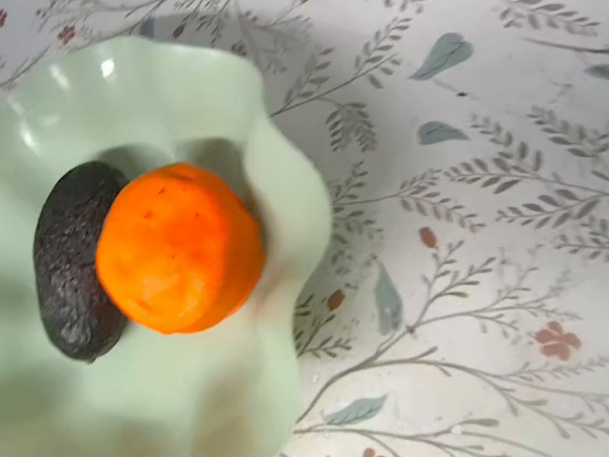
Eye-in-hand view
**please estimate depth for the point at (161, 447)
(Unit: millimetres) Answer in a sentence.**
The depth of the point at (161, 447) is 271mm.

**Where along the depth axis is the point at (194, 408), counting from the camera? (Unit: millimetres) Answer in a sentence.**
From the lens, the point at (194, 408) is about 277mm away.

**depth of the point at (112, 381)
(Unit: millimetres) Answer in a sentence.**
Along the camera's viewing axis, the point at (112, 381) is 297mm out.

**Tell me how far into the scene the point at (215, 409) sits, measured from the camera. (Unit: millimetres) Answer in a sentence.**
The z-distance from the camera to the point at (215, 409) is 260mm.

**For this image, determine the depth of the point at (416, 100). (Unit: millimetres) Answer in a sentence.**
The distance between the lens and the point at (416, 100) is 288mm.

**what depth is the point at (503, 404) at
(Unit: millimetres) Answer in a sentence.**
From the lens, the point at (503, 404) is about 245mm away.

